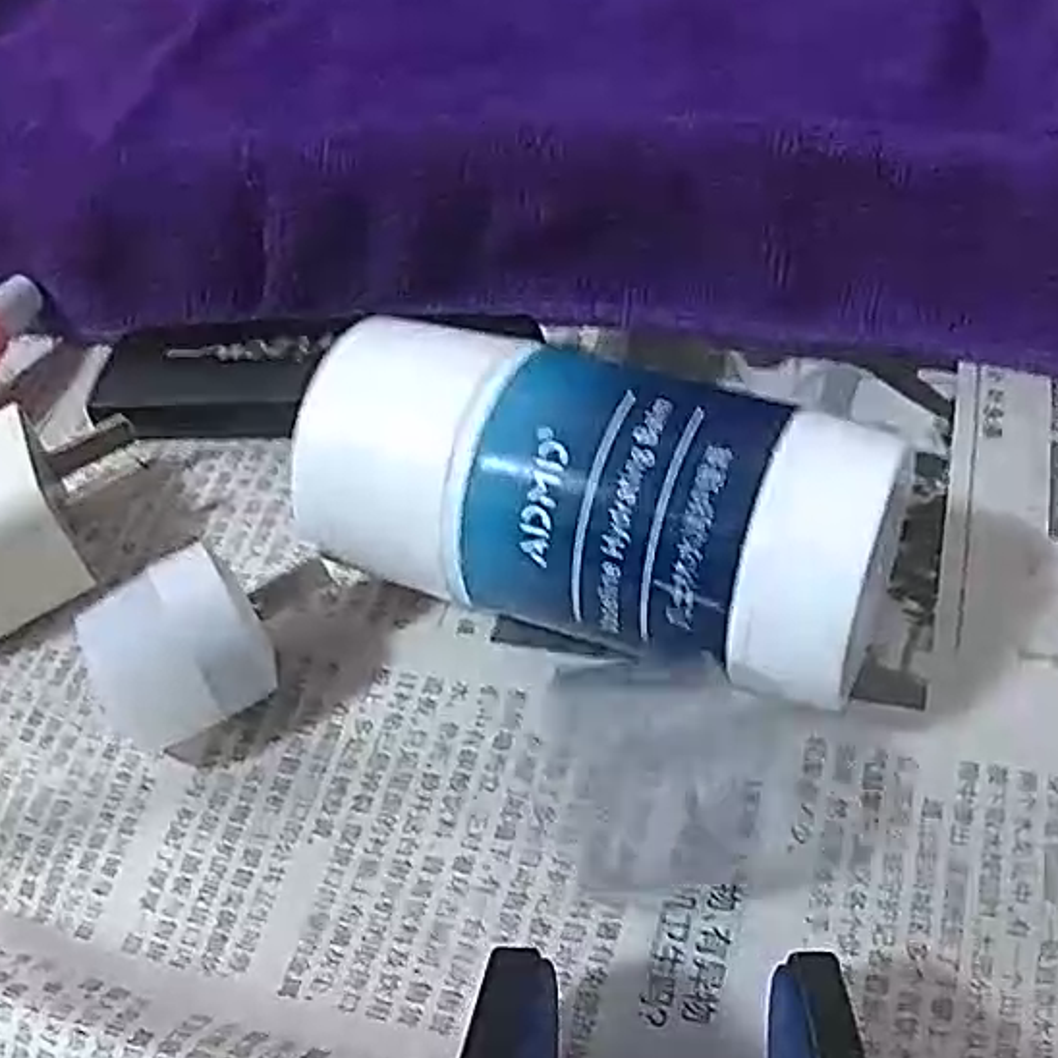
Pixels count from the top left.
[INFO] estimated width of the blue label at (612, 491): 3.4 centimetres
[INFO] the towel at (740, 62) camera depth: 23.0 centimetres
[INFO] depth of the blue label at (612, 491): 13.5 centimetres
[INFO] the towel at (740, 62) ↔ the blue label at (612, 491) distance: 14.8 centimetres
